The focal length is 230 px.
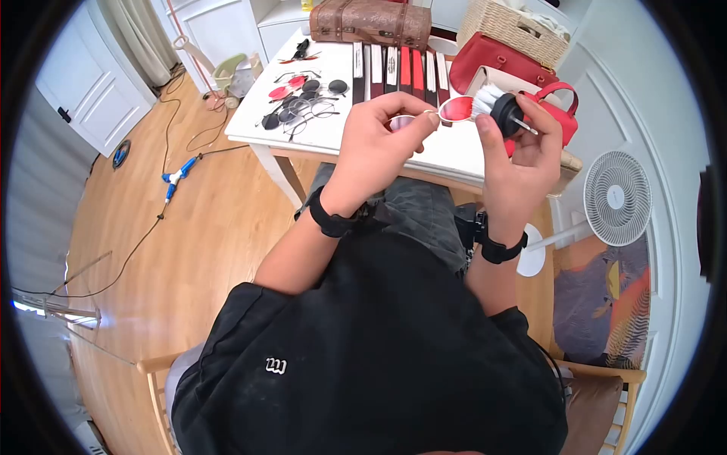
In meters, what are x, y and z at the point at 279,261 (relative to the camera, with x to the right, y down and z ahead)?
(-0.116, 0.052, 0.315)

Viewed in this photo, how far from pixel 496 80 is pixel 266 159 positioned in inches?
25.32

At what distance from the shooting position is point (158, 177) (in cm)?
106.4

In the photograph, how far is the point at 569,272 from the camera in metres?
0.984

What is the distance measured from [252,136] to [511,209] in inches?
20.48

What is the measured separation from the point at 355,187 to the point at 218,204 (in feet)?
3.885

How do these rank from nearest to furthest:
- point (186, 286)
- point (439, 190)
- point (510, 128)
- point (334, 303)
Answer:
point (510, 128)
point (334, 303)
point (439, 190)
point (186, 286)

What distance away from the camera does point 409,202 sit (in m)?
0.555

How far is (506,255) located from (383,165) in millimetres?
186

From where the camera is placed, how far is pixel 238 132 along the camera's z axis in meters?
0.471

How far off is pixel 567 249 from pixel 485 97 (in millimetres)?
1518

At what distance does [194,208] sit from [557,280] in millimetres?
2266

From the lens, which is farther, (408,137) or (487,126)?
(408,137)

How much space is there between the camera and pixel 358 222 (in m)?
0.290

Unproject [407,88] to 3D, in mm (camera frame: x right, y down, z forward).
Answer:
(117, -347, 509)

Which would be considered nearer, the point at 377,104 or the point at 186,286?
the point at 377,104

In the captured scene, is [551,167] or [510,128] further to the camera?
[510,128]

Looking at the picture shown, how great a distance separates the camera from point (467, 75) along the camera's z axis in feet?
1.494

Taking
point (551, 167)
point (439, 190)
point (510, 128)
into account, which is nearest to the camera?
point (551, 167)

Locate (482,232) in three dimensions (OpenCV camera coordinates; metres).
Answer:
(0.155, 0.010, 0.269)

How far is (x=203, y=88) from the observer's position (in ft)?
4.144

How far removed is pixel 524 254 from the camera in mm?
1086

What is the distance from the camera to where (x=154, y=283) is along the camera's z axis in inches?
36.43
